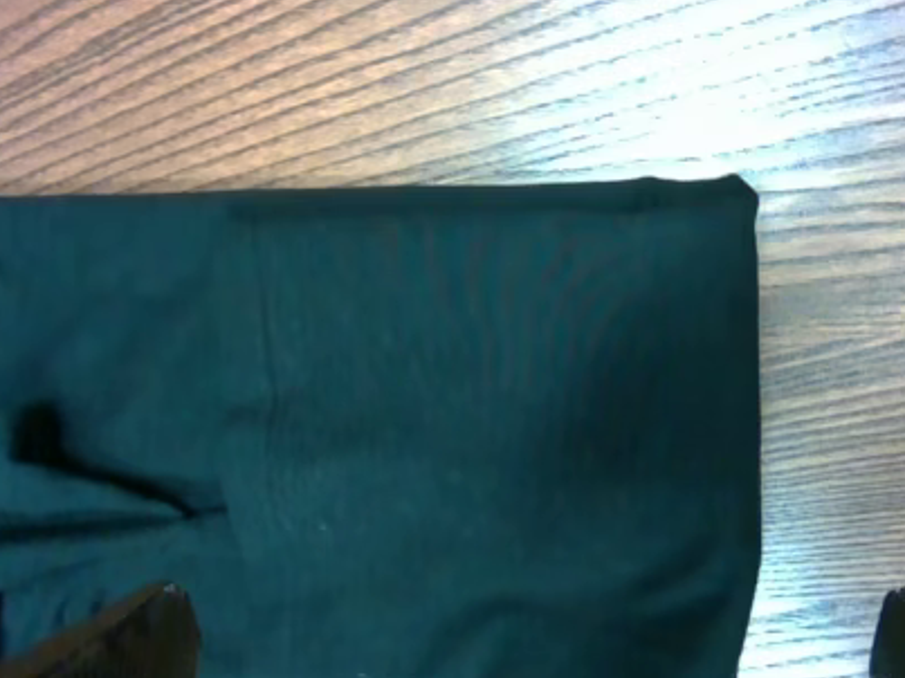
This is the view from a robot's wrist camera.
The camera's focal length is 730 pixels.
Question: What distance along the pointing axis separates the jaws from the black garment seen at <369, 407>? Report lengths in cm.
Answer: 16.3 cm

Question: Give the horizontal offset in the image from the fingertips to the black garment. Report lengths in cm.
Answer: 6.2 cm left

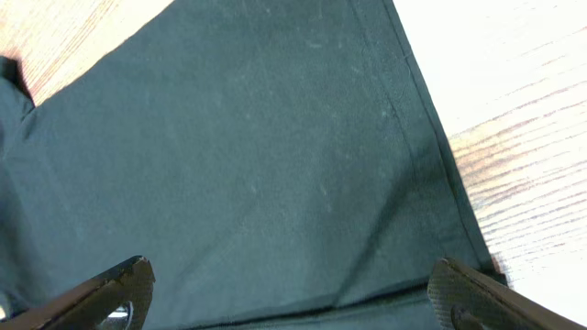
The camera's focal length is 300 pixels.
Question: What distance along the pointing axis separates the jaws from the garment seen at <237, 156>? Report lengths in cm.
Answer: 15.1 cm

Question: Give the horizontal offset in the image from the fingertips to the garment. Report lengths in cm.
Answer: 4.5 cm left

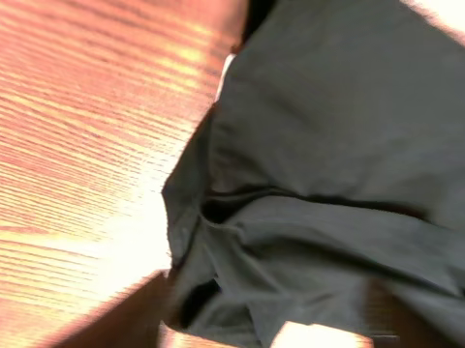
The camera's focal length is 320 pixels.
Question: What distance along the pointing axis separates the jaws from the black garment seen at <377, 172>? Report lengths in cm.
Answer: 10.9 cm

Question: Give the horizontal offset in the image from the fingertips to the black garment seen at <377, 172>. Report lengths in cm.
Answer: 6.9 cm right

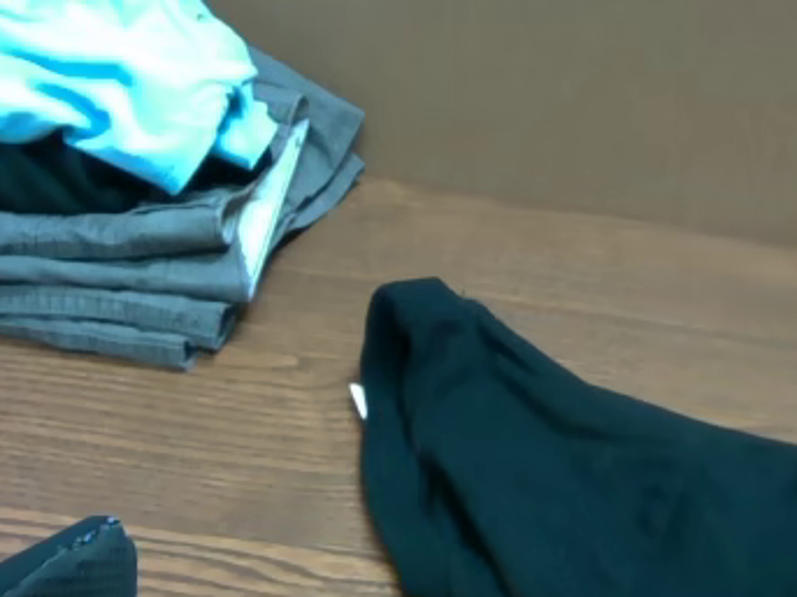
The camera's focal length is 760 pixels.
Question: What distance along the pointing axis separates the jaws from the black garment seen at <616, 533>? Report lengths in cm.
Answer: 16.0 cm

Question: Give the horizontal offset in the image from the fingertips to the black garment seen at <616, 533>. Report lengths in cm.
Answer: 4.8 cm right

